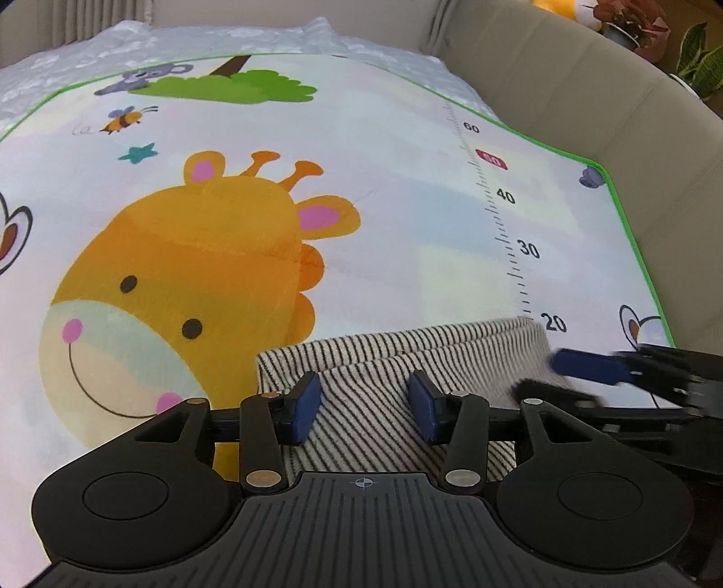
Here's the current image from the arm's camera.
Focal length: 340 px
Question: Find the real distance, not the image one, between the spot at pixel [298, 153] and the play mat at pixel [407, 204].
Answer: about 0.122 m

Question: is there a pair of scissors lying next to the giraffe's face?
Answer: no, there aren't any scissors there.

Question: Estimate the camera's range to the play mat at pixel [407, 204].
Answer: about 0.321 m

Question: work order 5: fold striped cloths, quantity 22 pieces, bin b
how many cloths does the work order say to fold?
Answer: 22 pieces

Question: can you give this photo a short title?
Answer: robot gripper over striped fabric

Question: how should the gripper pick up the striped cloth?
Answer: pinch a fold gently and lift

